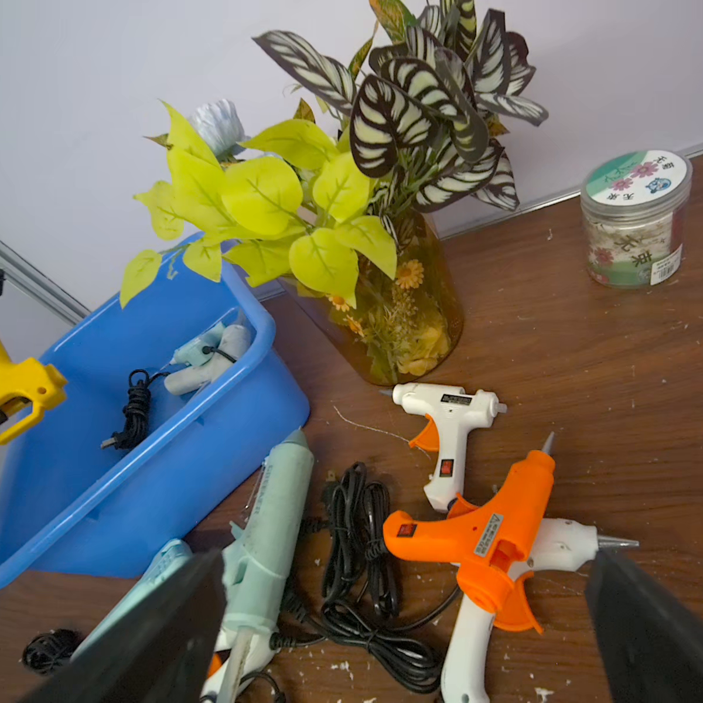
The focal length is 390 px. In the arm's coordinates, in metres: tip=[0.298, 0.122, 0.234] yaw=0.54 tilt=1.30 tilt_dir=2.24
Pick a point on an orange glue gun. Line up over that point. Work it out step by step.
Orange glue gun: at (492, 530)
Where the gripper would land: below the picture
Gap right in the picture ~ -0.009 m
Gap up in the picture ~ 0.076 m
Picture right, in the arm's axes = (cos(yaw), sin(yaw)) = (cos(0.54), sin(0.54)) = (0.858, 0.514)
Picture up, in the arm's axes = (-sin(yaw), cos(yaw)) = (-0.514, 0.858)
Move = gap right * picture right + gap up * picture up = -0.009 * (0.858, 0.514) + 0.076 * (-0.514, 0.858) = (-0.047, 0.061) m
New position = tip + move = (0.298, 0.122) + (-0.047, 0.061) = (0.251, 0.183) m
Distance to move = sqrt((-0.047)**2 + 0.061**2) = 0.077 m
Lined up to begin with (within 0.02 m)? 0.077 >= 0.02, so no
